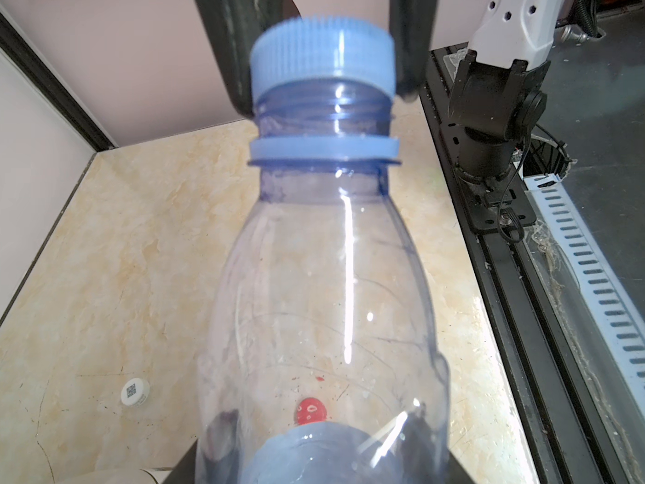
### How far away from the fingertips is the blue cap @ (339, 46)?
approx. 9.5 cm

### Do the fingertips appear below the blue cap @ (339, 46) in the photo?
yes

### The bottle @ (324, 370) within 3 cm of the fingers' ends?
no

